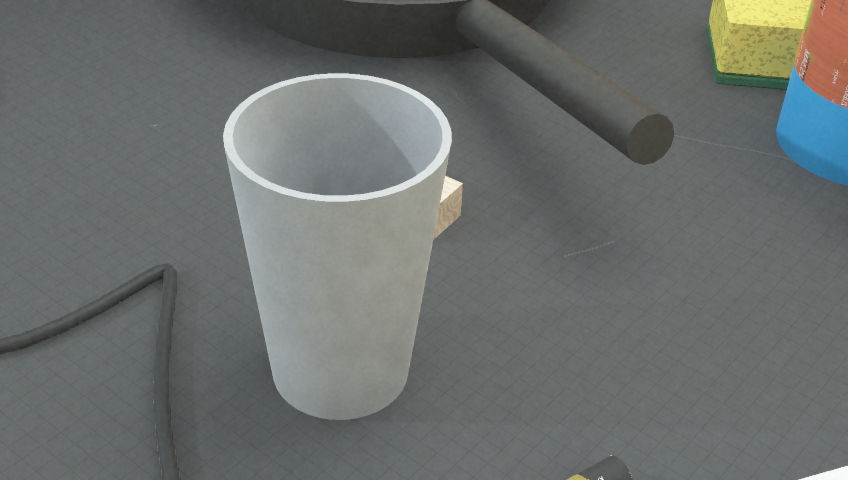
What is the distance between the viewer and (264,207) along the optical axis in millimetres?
367

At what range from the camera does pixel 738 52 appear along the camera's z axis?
2.018 ft

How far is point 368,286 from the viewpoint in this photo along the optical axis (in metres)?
0.385

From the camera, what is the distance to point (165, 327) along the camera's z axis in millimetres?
460

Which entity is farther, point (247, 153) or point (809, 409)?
point (809, 409)

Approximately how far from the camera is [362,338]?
40.3cm

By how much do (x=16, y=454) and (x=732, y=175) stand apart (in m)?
0.345

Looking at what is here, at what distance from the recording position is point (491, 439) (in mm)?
429

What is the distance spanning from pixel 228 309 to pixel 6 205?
125mm

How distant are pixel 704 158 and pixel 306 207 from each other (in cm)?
27.8

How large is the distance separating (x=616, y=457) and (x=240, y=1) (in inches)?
14.57

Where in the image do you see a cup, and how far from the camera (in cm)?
(333, 247), 37.0 cm

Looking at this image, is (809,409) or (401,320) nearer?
(401,320)

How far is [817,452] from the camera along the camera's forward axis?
430mm

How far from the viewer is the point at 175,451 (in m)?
0.415

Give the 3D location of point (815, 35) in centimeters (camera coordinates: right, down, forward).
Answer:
(18.0, -9.4, 54.2)

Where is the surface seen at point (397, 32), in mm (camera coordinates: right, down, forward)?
(-14, -108, 614)

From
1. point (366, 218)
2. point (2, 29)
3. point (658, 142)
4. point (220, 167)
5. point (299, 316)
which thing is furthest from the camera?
point (2, 29)
